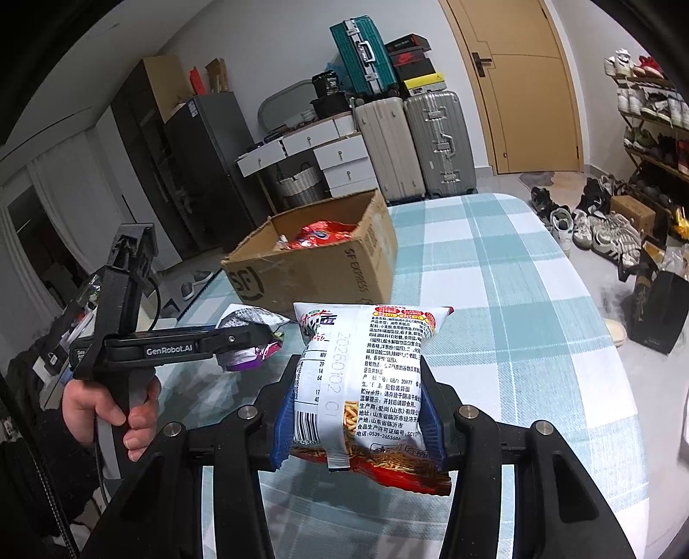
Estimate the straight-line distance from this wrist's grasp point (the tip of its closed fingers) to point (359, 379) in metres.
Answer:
0.034

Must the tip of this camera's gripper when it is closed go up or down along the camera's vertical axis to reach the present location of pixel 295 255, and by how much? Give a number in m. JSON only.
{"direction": "up", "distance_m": 0.083}

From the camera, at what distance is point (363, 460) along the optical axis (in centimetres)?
9.1

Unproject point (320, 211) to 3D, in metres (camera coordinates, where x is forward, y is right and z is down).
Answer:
(0.412, -0.058, -0.141)

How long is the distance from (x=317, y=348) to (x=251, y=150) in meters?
2.386

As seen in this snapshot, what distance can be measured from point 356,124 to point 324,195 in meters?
0.719

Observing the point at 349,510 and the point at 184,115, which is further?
the point at 184,115

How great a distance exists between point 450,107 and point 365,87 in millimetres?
624

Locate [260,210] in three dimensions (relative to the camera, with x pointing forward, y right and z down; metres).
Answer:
(2.267, -0.891, -0.819)

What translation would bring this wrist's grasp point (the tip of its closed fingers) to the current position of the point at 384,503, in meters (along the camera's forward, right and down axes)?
(0.017, 0.019, 0.109)

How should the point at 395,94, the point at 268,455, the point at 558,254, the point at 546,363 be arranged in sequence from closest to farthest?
the point at 268,455, the point at 546,363, the point at 558,254, the point at 395,94

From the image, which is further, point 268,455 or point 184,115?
point 184,115

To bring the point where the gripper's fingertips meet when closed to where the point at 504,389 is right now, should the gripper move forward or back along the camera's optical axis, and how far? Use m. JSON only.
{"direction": "forward", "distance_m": 0.057}

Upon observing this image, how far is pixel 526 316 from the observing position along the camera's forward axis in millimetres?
234

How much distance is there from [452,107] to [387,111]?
1.510 feet

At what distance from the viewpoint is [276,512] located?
0.508 ft

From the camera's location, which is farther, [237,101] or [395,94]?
[237,101]

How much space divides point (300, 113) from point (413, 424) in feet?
8.047

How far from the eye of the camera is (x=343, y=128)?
66.22 inches

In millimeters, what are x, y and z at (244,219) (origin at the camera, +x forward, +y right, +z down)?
(2186, -1013, -716)

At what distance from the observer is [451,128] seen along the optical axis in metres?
1.459

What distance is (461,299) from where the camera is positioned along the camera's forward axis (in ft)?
0.946

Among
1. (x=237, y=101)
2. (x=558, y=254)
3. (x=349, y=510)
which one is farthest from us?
(x=237, y=101)

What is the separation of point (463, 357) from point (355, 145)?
6.290 ft

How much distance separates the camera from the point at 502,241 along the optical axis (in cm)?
35.0

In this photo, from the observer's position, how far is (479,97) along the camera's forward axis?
1.579 m

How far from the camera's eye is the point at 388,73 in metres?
1.362
